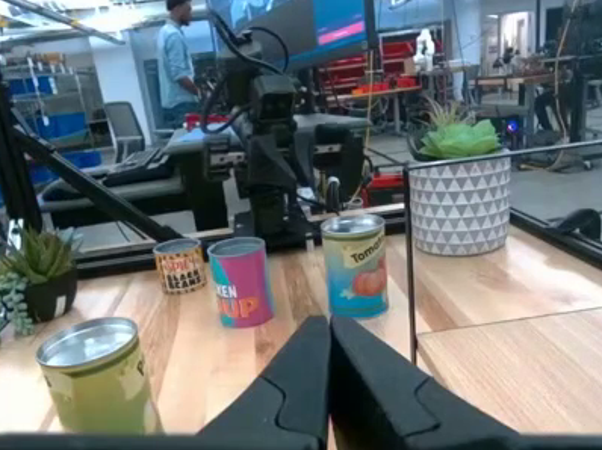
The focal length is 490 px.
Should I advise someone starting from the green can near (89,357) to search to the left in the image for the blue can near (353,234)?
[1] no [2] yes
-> 1
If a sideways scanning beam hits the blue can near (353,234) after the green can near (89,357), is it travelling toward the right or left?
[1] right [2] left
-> 1
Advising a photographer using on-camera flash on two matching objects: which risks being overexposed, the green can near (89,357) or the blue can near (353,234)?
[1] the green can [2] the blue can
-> 1
